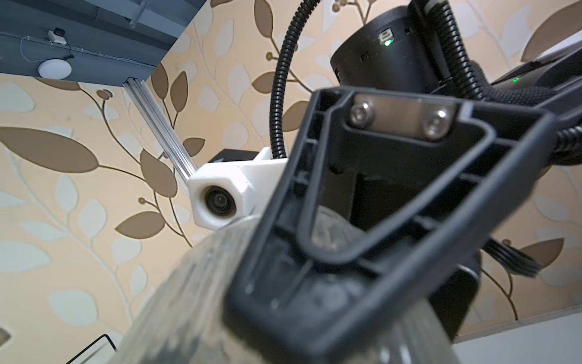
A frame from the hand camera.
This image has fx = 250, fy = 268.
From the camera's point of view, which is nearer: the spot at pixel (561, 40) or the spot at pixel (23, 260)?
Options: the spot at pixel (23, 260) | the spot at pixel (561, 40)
the spot at pixel (23, 260)
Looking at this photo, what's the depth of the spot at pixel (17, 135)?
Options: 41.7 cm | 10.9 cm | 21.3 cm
41.7 cm
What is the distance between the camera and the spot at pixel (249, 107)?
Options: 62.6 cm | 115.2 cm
62.6 cm
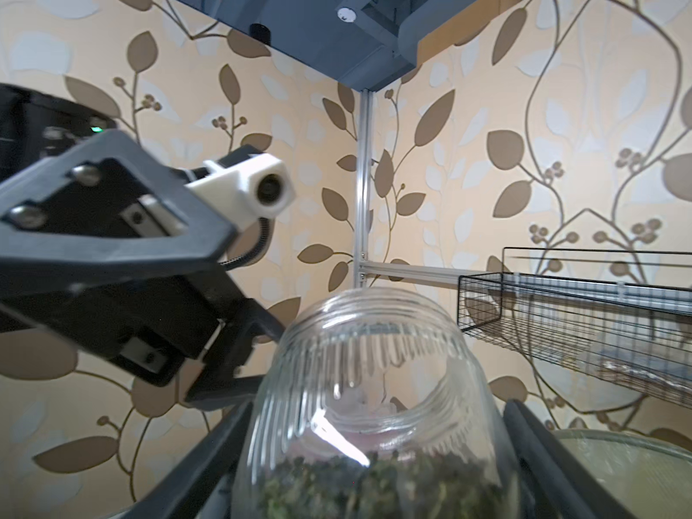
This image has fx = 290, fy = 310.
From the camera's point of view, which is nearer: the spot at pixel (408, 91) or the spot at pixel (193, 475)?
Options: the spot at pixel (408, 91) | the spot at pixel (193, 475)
the spot at pixel (193, 475)
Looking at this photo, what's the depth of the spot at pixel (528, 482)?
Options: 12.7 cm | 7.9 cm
7.9 cm
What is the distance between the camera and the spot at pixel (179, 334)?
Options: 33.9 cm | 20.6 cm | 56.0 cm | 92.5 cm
20.6 cm
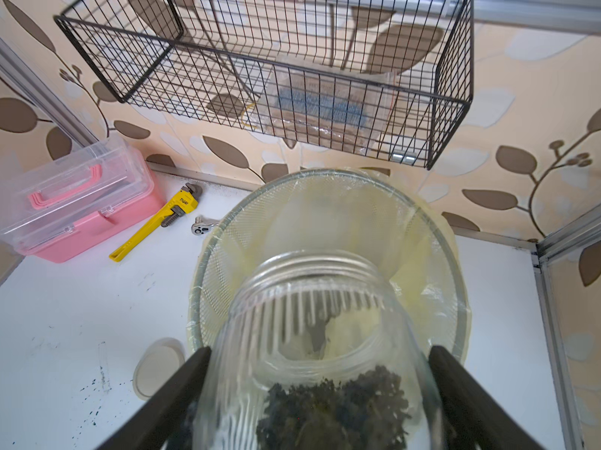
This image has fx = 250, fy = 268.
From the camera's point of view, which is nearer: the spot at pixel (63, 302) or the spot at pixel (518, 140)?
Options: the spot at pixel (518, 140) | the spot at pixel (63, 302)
the spot at pixel (518, 140)
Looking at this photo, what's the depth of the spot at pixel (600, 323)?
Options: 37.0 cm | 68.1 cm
37.0 cm
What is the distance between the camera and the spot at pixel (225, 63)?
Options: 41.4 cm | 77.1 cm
41.4 cm
